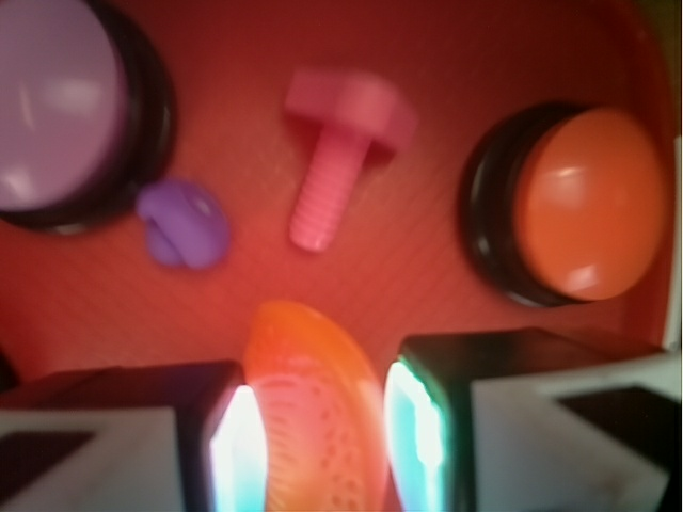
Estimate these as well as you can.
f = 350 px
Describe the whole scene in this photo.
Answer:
A robot gripper's two jaws reach in from the bottom of the view over a red surface with a raised edge, with an orange toy slice shaped like a fruit or vegetable between them. Around it are a pink plastic bolt, a small purple lump, and two domed push buttons with black bases, one light purple and one orange.
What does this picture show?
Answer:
It shows a gripper's view of a red tray holding a pink plastic bolt, a small purple object, an orange toy food slice, and two domed buttons, one purple and one orange.
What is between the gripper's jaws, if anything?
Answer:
An orange toy food slice
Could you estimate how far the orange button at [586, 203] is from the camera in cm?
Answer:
12.1 centimetres
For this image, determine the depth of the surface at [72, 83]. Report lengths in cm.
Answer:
9.5 centimetres
